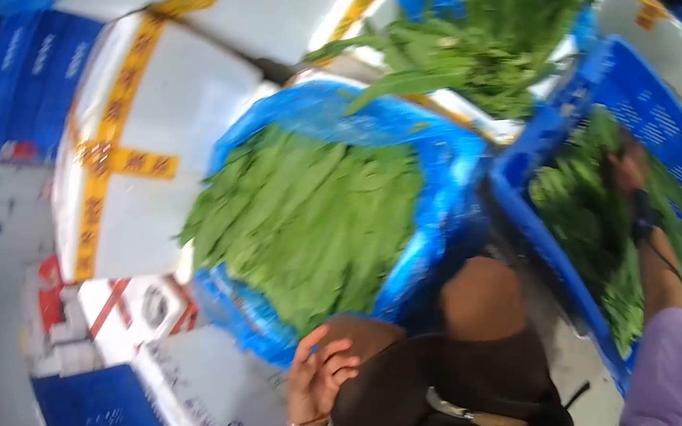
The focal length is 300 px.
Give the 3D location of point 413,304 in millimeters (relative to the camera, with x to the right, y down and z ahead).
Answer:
(150, 184, 570)

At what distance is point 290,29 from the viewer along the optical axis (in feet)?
1.85

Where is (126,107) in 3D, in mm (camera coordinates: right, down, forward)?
(-392, -213, 419)

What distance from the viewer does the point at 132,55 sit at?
36.7 cm

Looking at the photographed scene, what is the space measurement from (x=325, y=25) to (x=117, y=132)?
50.2 cm

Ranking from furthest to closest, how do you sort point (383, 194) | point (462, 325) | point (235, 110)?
point (235, 110)
point (383, 194)
point (462, 325)

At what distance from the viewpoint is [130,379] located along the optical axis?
525 millimetres

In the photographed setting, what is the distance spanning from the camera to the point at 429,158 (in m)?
0.50

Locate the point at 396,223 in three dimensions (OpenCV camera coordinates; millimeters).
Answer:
(101, 18, 537)

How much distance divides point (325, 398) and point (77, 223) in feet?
1.91

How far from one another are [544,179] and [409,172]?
0.991 ft

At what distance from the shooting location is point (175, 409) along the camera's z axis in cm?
45.4

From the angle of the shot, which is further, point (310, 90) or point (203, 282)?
point (203, 282)

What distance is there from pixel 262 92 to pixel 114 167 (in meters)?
0.38

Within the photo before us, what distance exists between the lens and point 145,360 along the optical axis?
0.52m

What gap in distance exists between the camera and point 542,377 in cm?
32.1

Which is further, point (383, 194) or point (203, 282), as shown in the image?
point (203, 282)

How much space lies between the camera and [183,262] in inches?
29.24

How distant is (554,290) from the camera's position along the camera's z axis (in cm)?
54.3

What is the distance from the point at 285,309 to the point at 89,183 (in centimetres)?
51.8

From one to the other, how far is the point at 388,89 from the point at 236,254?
0.47 metres

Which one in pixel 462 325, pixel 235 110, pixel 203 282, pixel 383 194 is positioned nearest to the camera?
pixel 462 325
